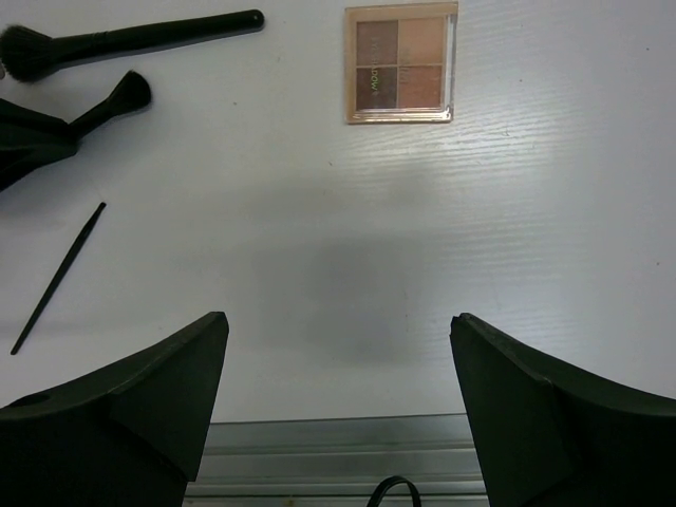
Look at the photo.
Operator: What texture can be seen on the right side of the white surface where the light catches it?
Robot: It shows fine, wavy lines like a wood grain.
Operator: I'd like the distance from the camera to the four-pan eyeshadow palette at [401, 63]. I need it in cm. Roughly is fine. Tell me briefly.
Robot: Its depth is about 26 cm.
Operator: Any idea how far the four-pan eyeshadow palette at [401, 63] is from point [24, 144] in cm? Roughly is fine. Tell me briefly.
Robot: I get 23 cm.
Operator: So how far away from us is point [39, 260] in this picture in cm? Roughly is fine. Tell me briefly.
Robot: It's about 33 cm away.
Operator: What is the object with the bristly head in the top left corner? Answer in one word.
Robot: Brush
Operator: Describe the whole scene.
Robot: A white tabletop is seen from above, with a small palette of brown and orange-tan shades near the top and black makeup tools on the left. Two dark gripper fingers reach in from the bottom corners. A grey metal strip with ridges runs below the table's edge, with a thin black loop in front of it.
